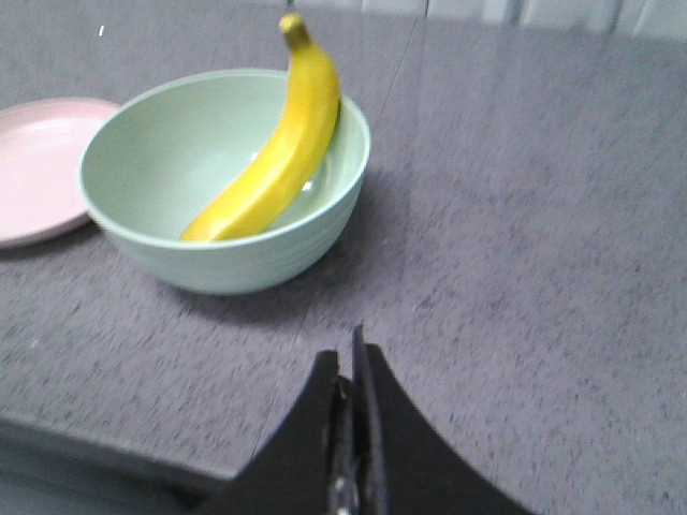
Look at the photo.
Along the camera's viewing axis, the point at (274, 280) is 13.6 in out.
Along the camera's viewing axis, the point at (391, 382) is 3.8 in out.
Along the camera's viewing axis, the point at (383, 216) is 17.8 in out.
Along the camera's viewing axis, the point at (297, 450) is 3.0 in out.
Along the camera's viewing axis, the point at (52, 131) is 21.1 in out.
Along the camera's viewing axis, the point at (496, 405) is 12.9 in out.
